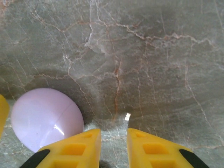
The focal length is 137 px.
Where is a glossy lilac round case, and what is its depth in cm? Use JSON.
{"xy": [47, 119], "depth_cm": 8.0}
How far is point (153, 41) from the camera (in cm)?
7.3
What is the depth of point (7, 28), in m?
0.088
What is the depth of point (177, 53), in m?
0.072
